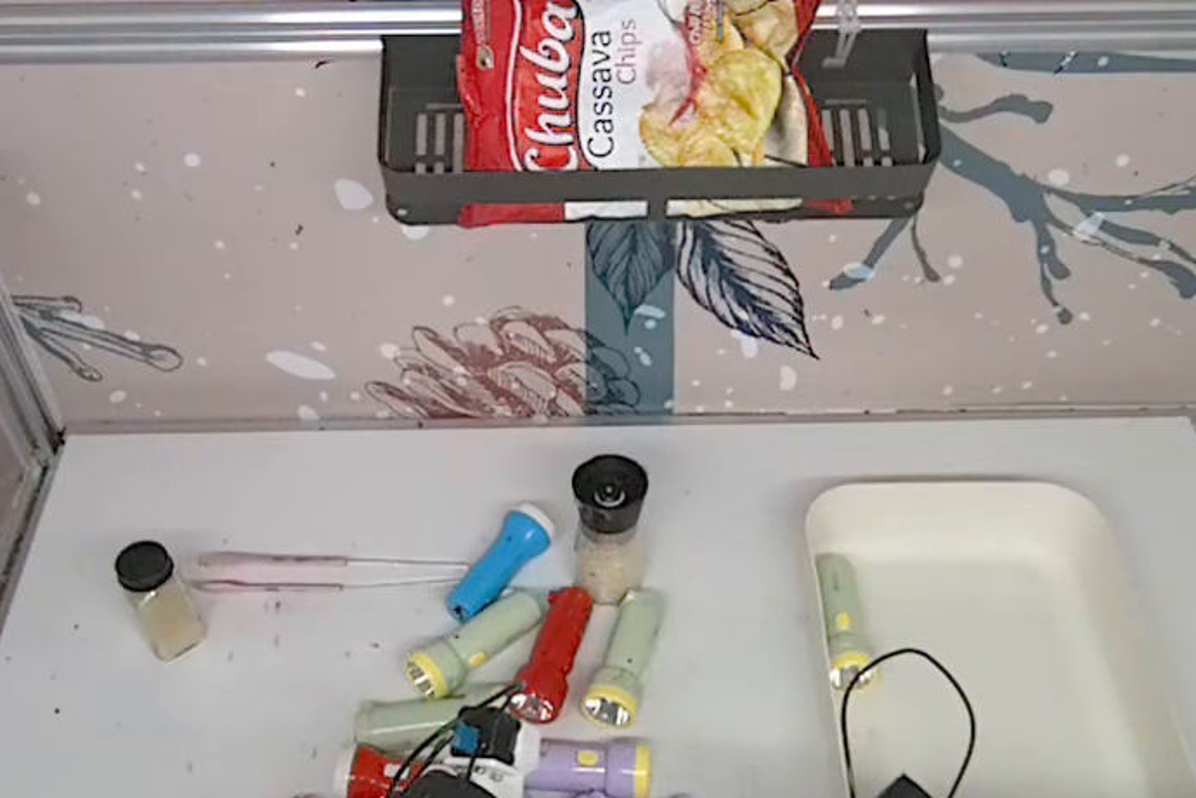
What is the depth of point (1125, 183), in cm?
108.6
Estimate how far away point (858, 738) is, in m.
1.00
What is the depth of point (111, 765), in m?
1.00
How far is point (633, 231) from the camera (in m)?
1.13
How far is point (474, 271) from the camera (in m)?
1.16
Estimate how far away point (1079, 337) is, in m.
1.22
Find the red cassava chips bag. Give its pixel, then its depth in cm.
(560, 66), 88.6 cm
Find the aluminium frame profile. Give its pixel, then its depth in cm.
(872, 28), 95.8 cm
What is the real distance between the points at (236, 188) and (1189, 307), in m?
0.88
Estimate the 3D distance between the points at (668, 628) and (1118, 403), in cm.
56.7
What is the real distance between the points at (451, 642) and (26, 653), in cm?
37.0
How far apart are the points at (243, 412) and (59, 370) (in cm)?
17.7
